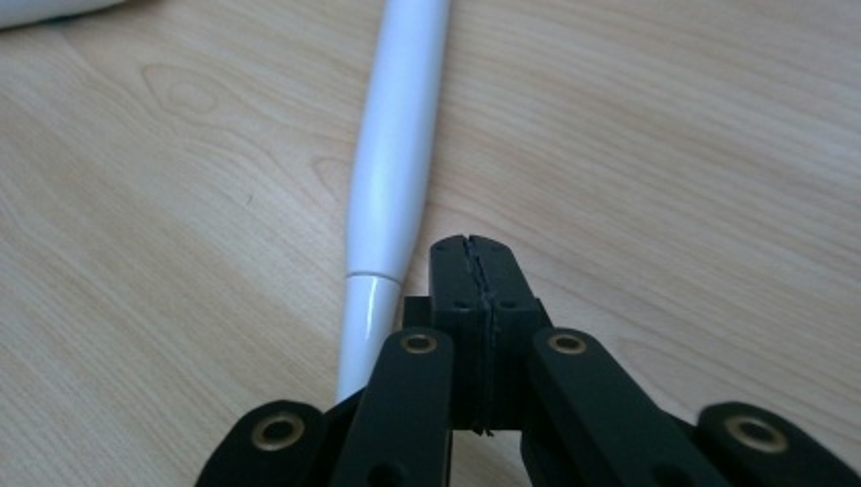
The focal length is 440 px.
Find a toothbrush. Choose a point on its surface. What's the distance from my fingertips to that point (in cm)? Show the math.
Where the fingertips would meet: pixel (464, 268), depth ~ 11.2 cm
Toothbrush: pixel (392, 173), depth ~ 14.1 cm
Forward = object depth - fingertip depth = 14.1 - 11.2 = 2.9 cm
Right of the fingertips ~ -2.1 cm
Down from the fingertips ~ -2.9 cm
Distance = sqrt(forward**2 + right**2 + down**2) = sqrt(2.9**2 + (-2.1)**2 + (-2.9)**2) = 4.6 cm
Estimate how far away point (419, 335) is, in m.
0.07
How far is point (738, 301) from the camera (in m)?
0.13
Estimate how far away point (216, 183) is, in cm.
16.0
